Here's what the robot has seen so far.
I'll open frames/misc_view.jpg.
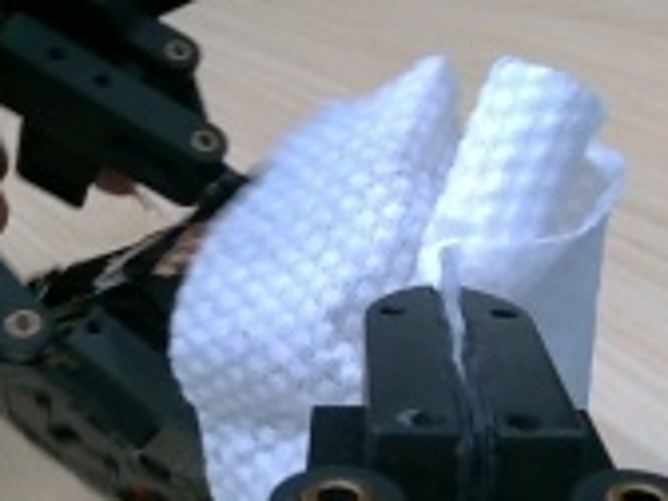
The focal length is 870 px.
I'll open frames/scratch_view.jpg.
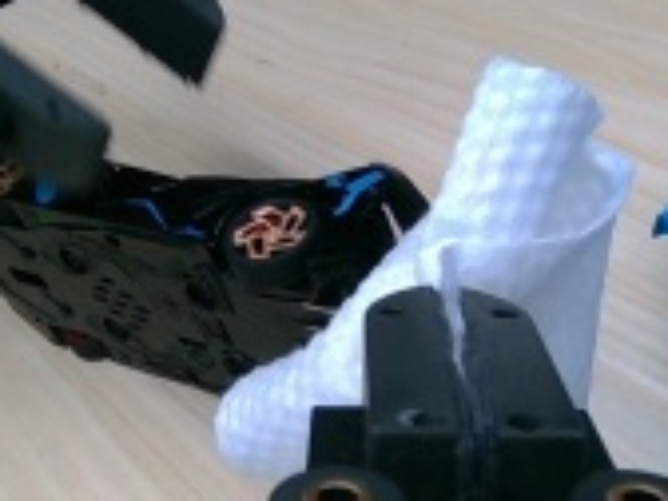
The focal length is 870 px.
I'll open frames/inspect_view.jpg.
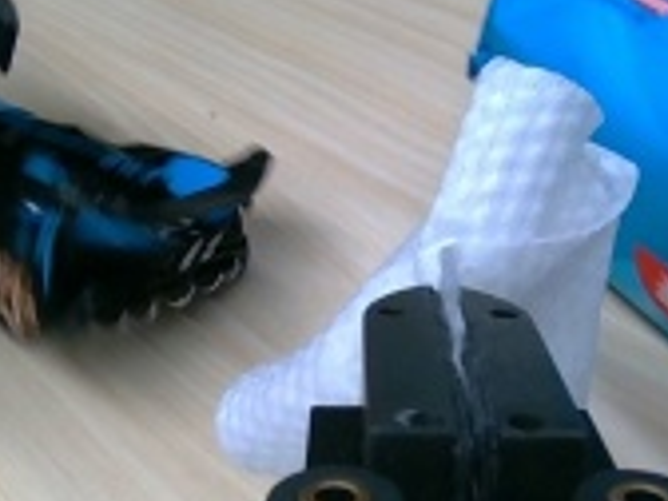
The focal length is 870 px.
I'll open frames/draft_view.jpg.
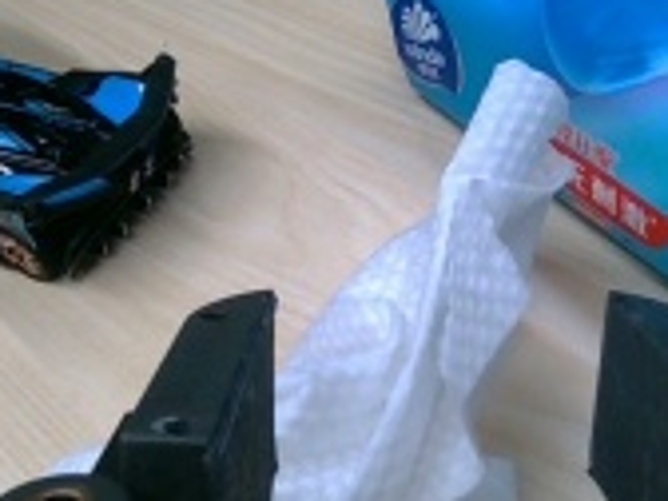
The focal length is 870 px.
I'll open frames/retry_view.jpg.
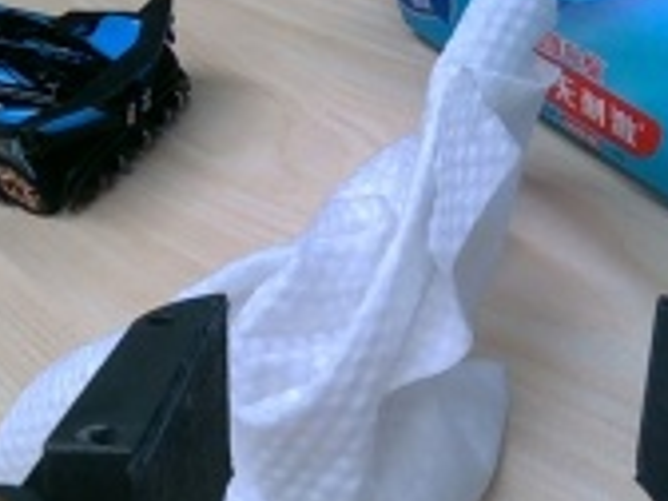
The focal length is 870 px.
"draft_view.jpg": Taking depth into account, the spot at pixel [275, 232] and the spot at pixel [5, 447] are 0.089 meters apart.
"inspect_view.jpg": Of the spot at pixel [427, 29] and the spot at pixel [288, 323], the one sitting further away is the spot at pixel [427, 29].
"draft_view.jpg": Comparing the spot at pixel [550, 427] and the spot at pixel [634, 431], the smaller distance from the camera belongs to the spot at pixel [634, 431].
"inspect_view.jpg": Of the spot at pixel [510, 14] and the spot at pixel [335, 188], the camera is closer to the spot at pixel [510, 14].
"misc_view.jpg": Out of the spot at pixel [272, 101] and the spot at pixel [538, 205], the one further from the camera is the spot at pixel [272, 101].
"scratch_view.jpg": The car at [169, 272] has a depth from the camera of 0.203 meters.
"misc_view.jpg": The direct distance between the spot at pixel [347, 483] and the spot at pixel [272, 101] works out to 0.369 meters.
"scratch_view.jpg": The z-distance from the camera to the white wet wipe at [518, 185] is 0.121 meters.
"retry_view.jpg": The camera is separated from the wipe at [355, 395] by 0.127 meters.
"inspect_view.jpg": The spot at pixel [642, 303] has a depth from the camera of 0.185 meters.
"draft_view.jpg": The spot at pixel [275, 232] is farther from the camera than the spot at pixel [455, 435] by 0.119 meters.
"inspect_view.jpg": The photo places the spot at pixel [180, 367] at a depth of 0.213 meters.
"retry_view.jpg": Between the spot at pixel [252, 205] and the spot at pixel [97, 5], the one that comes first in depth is the spot at pixel [252, 205].
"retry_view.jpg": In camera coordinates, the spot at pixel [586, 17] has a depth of 0.182 meters.
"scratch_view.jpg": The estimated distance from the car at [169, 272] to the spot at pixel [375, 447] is 0.136 meters.
